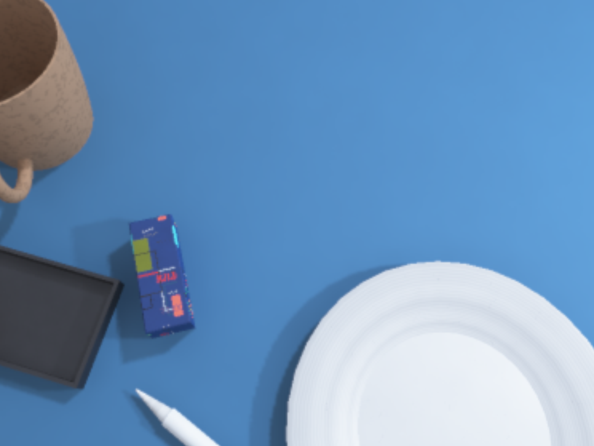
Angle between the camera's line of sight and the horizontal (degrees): 71 deg
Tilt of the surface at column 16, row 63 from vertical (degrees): 7 deg
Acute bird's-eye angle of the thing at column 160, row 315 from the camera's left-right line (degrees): 75 deg
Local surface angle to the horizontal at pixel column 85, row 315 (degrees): 0 deg
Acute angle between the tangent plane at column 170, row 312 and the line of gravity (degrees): 90 deg
